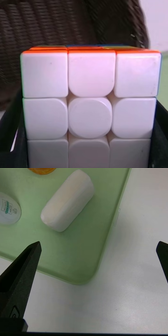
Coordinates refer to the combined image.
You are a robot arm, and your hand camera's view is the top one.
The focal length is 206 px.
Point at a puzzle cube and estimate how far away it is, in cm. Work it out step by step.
Position in the image: (89, 117)
Endpoints: (23, 110), (155, 108)
Apparent span = sqrt((155 - 23)^2 + (110 - 108)^2) = 132 px
Physical span: about 6.1 cm
Distance = focal length * physical span / apparent span = 206 * 6.1 / 132 = 9.5 cm
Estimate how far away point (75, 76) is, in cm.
9.1
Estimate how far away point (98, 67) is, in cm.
9.0
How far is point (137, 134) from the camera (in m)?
0.100
